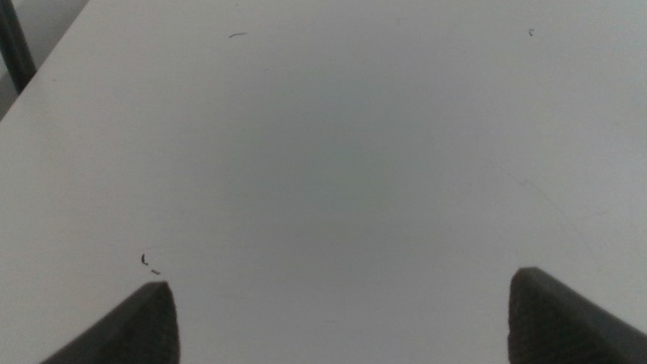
Input: Find the real distance, not the image one, between the spot at <45, 174> and the spot at <553, 213>. [mm] Reply in plain English.
Output: Measured point to point, the spot at <45, 174> and the spot at <553, 213> are 298 millimeters apart.
Input: Which sits closer to the camera, the spot at <362, 350> or the spot at <186, 13>, in this frame? Reply in plain English.
Output: Depth-wise, of the spot at <362, 350> and the spot at <186, 13>, the nearer is the spot at <362, 350>.
Input: Please estimate how far the spot at <362, 350> lies from the spot at <186, 13>. [mm] Reply in plain English.
Output: The real-world distance between the spot at <362, 350> and the spot at <186, 13> is approximately 377 millimeters.
Input: Give the 3D distance separating the spot at <95, 88> and the spot at <588, 229>. [mm] Reply in plain English.
Output: The distance of the spot at <95, 88> from the spot at <588, 229> is about 343 millimeters.
